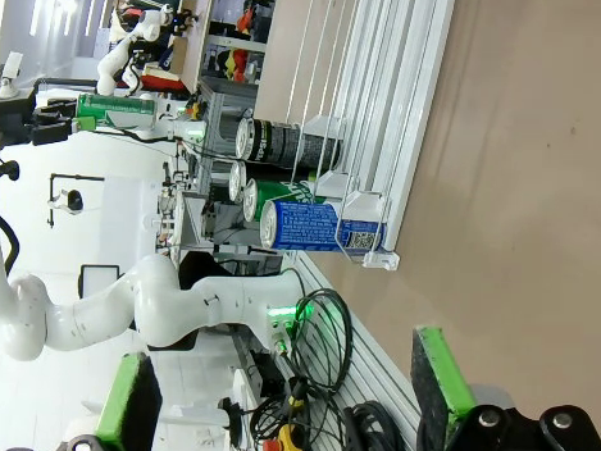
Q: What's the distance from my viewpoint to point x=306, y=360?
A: 106.4 centimetres
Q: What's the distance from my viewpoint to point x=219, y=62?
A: 400.8 centimetres
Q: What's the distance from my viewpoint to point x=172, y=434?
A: 265.8 centimetres
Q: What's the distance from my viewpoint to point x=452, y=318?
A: 41.8 centimetres
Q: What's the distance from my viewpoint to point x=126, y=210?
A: 268.1 centimetres
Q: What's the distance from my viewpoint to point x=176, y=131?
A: 267.4 centimetres
